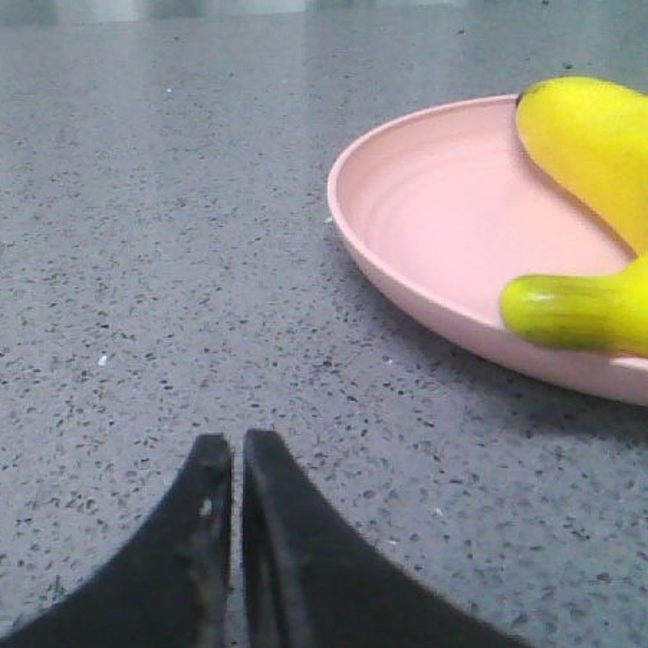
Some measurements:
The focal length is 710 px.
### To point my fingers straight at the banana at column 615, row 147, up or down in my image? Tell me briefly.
Move the hand up.

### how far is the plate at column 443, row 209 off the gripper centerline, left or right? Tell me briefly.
From here, 3.5 inches right.

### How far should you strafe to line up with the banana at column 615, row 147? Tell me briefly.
Estimate: 5.2 inches right.

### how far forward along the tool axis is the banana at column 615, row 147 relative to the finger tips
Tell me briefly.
The banana at column 615, row 147 is 5.9 inches ahead.

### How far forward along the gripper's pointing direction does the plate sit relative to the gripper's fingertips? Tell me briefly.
7.3 inches from the fingertips.

